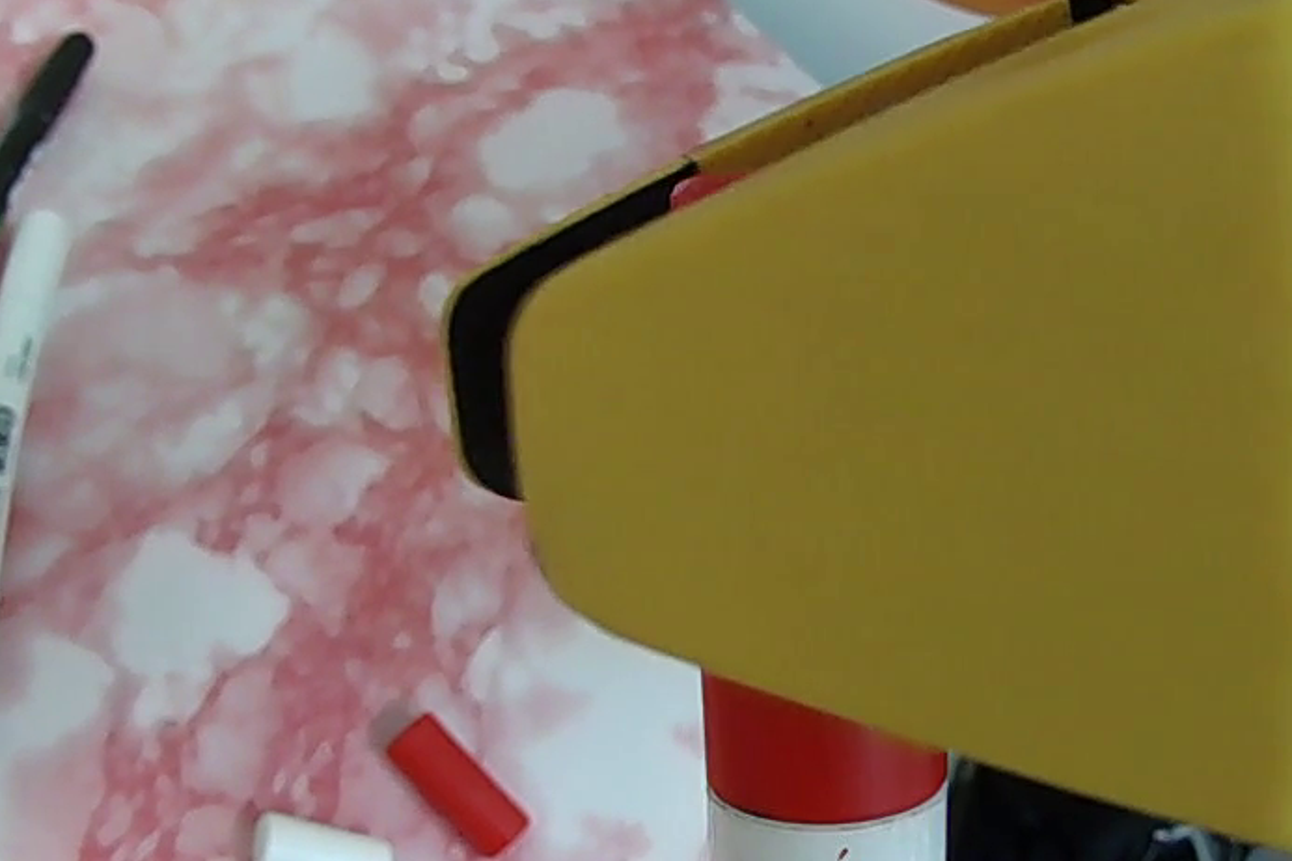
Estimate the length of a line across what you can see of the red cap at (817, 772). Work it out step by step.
True size ≈ 1.3 cm
Opposite edges: (705, 735), (916, 806)
Apparent size = sqrt((916 - 705)^2 + (806 - 735)^2) = 223 px
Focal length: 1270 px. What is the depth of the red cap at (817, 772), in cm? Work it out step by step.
Depth = focal length * true size / apparent size = 1270 * 1.3 / 223 = 7.4 cm
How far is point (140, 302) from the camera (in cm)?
30.4
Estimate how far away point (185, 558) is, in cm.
28.3
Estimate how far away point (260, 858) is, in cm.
25.4
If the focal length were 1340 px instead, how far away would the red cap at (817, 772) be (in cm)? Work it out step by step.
Depth = focal length * true size / apparent size = 1340 * 1.3 / 223 = 7.8 cm
